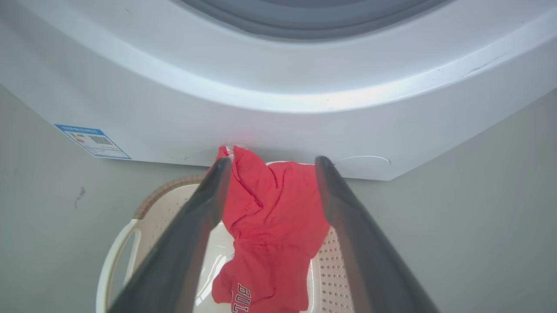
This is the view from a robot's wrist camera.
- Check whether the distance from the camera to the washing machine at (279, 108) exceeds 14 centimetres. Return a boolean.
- true
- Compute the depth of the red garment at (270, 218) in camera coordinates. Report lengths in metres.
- about 0.332 metres
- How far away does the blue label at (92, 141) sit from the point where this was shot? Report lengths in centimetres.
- about 35.1 centimetres
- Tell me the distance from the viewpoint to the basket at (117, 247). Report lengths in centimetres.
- about 22.4 centimetres
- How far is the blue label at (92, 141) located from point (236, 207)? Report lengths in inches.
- about 10.7 inches
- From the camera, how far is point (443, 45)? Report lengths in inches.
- about 7.7 inches
